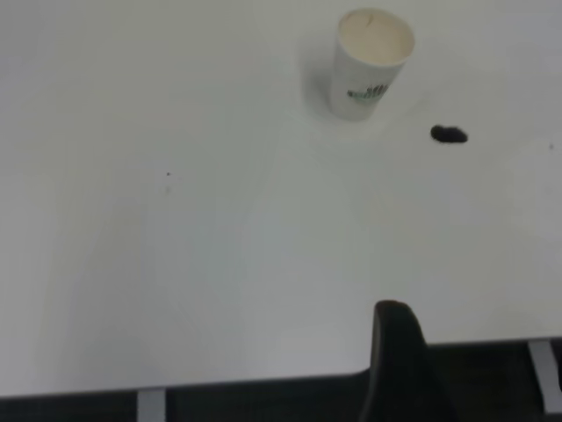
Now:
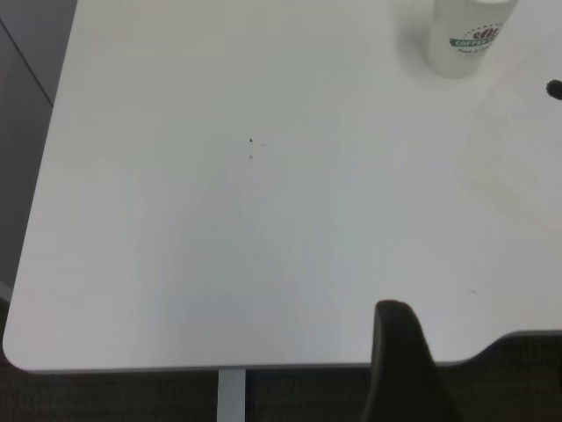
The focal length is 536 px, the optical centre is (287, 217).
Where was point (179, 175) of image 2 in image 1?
[95, 209]
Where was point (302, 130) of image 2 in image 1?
[215, 166]
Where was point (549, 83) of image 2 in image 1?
[433, 128]
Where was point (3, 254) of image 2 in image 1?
out of view
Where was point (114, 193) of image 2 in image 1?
[29, 227]
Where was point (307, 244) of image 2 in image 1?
[219, 276]
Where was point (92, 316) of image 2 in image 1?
[8, 350]
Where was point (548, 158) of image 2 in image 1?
[429, 197]
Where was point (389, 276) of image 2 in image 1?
[293, 304]
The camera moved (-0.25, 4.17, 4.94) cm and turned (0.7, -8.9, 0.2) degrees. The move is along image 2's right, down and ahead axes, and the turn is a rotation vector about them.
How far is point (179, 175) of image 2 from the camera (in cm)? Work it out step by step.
Same point in image 1: (95, 209)
Lens distortion: small
Without the rotation = (95, 209) rotated by (-0.7, 8.9, -0.2) degrees = (185, 216)
Parallax in y = 216 − 175 = 41 px
Pixels from centre = 216 − 217 = -1 px
Depth = (focal length × move down − pixels from centre × move ahead) / parallax = (536 × 4.17 − (-1) × 4.94) / 41 = (2235.12 − (-4.94)) / 41 = 2240.06 / 41 = 54.6 cm
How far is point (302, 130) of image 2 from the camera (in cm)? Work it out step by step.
Same point in image 1: (215, 166)
Lens distortion: small
Without the rotation = (215, 166) rotated by (-0.7, 8.9, -0.2) degrees = (299, 173)
Parallax in y = 173 − 130 = 43 px
Pixels from centre = 173 − 217 = -44 px
Depth = (focal length × move down − pixels from centre × move ahead) / parallax = (536 × 4.17 − (-44) × 4.94) / 43 = (2235.12 − (-217.36)) / 43 = 2452.48 / 43 = 57.0 cm
